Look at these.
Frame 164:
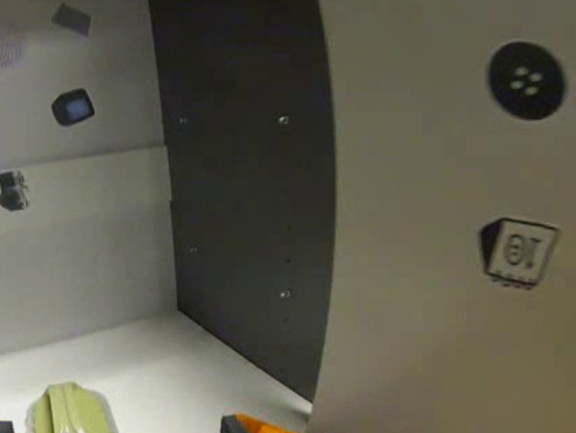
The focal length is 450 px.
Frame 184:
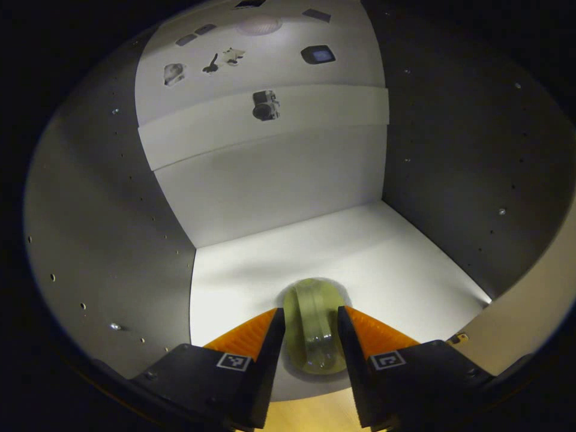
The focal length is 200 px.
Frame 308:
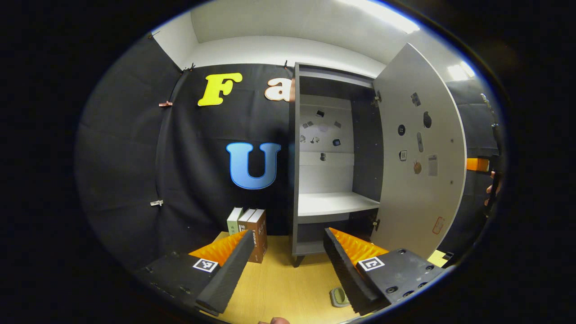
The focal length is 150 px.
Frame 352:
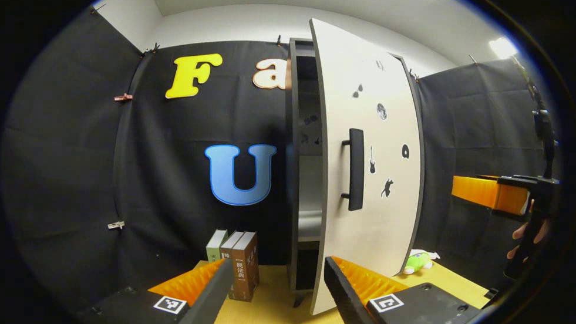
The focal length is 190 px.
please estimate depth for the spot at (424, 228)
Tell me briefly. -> Estimated at 1046 mm.
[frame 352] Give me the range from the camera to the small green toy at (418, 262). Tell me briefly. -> Maybe 533 mm.
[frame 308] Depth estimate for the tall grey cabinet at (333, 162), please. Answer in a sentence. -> The tall grey cabinet at (333, 162) sits about 765 mm away.
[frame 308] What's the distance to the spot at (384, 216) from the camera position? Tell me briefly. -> 434 mm.
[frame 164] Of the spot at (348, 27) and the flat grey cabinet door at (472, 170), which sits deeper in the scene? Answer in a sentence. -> That would be the spot at (348, 27).
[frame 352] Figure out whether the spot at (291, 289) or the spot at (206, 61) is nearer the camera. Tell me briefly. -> Closer: the spot at (291, 289)
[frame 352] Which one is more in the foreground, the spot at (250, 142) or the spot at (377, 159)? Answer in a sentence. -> The spot at (377, 159) is nearer.
